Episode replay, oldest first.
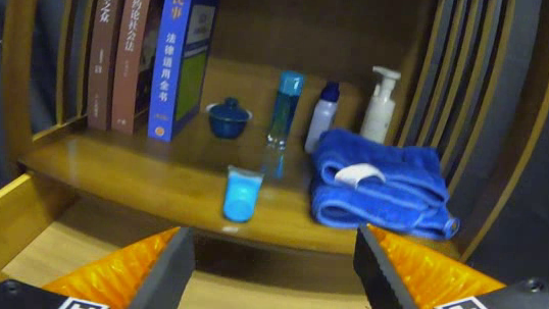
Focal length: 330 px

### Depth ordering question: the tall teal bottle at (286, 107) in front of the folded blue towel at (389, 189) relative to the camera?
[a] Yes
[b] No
[b]

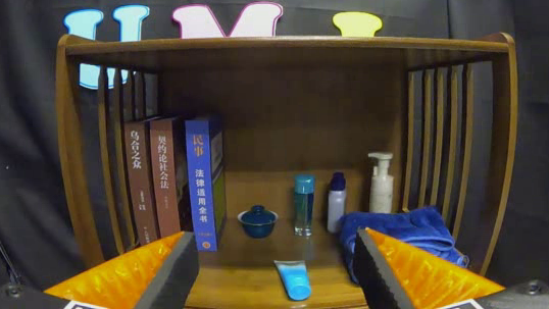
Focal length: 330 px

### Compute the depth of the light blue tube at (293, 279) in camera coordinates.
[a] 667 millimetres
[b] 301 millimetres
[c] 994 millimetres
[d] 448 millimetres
[d]

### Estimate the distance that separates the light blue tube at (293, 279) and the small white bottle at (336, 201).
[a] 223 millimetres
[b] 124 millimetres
[a]

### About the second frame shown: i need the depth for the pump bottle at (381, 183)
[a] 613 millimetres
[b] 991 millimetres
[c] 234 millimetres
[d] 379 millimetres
[a]

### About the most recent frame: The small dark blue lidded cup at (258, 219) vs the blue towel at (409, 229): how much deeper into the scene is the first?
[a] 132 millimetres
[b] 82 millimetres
[a]

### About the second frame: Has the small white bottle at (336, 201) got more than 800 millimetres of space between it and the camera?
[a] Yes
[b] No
[b]

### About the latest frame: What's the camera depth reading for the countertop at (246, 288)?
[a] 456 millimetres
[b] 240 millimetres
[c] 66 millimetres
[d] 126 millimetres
[a]

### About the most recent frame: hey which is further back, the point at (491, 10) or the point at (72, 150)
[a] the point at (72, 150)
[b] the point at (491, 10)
[b]

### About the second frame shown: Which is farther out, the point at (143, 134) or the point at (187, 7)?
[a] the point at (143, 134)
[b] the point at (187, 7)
[b]

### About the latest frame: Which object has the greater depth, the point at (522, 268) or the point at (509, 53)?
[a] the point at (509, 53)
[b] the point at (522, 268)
[b]

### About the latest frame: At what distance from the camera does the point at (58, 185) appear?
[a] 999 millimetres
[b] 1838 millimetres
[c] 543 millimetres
[a]

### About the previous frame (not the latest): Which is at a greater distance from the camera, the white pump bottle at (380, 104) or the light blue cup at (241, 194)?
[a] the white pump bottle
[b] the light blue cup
[a]

